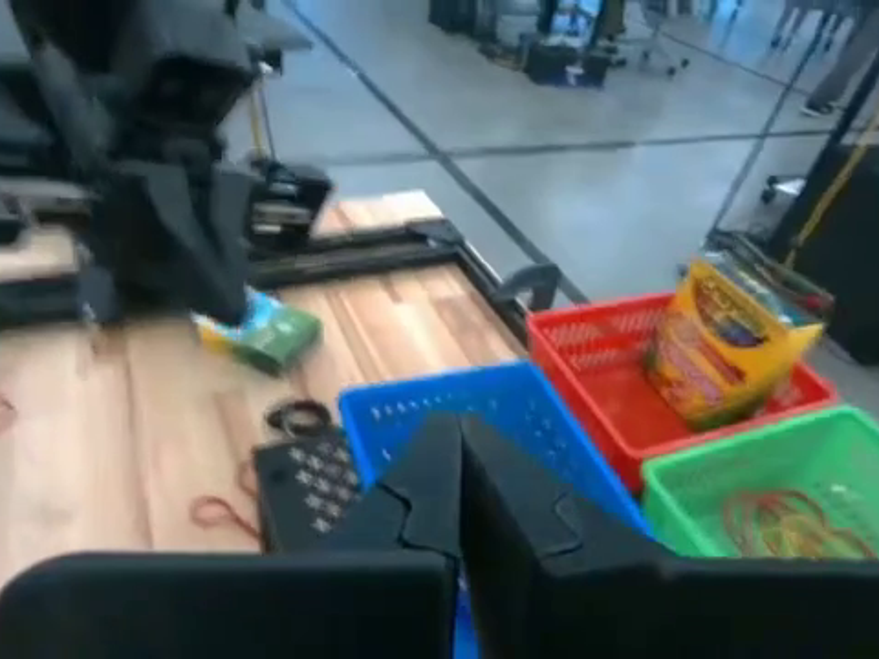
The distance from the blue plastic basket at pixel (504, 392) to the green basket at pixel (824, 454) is 19cm.
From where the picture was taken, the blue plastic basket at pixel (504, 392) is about 33cm away.
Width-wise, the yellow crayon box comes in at 11cm.
